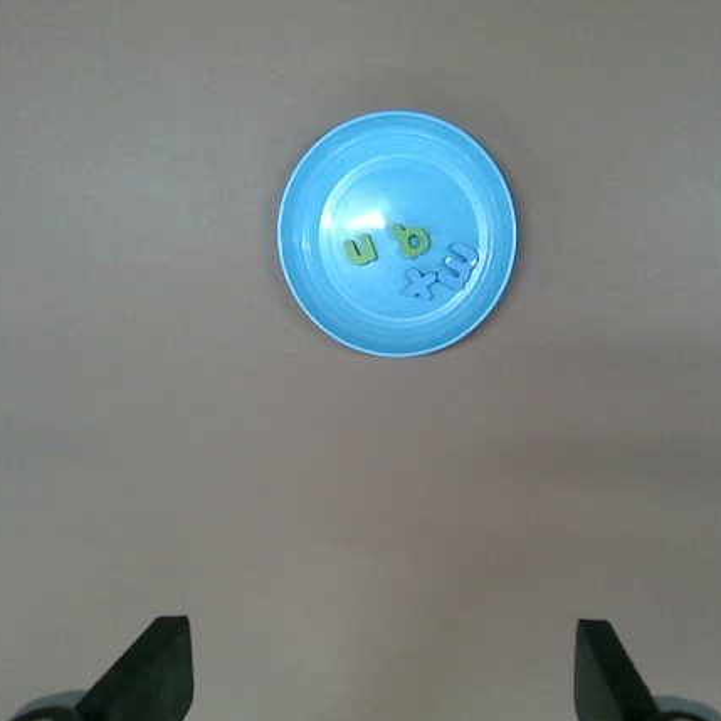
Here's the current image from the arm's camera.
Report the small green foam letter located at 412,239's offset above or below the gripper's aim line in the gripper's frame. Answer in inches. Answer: up 6.8 in
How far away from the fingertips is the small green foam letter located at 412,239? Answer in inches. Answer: 17.5 in
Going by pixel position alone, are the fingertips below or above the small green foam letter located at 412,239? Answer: below
